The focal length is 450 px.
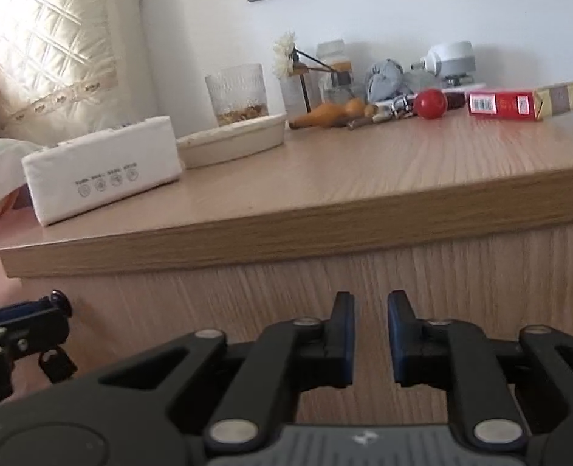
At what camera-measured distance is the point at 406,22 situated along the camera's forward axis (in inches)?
22.17

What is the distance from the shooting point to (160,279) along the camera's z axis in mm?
259

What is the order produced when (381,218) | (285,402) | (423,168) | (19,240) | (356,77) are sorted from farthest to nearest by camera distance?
(356,77) > (19,240) > (423,168) > (381,218) > (285,402)

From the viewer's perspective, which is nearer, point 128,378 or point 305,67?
point 128,378

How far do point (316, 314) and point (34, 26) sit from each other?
0.670m

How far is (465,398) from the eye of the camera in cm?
6.3

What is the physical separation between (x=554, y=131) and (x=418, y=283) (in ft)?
0.427

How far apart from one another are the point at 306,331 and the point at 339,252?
0.361 ft

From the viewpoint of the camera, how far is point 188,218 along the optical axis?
23.9 centimetres

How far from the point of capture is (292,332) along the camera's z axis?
9.5 centimetres

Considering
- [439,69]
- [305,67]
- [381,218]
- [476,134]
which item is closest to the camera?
[381,218]

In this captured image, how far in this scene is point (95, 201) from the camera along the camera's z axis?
0.348 meters

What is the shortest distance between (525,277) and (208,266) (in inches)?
6.35

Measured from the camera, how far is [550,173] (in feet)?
0.531

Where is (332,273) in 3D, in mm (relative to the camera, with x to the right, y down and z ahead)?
(22, 20, 218)

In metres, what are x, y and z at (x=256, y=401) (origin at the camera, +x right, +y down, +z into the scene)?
(-0.005, 0.027, 0.068)

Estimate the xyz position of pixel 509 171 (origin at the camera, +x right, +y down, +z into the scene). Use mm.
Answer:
(94, -25, 173)

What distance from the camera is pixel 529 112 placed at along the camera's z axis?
0.271 m

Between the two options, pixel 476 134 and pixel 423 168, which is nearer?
pixel 423 168

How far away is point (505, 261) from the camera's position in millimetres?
187

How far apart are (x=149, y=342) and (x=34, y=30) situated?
1.935 feet

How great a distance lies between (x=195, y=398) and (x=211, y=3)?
685mm

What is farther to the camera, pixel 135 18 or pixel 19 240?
pixel 135 18
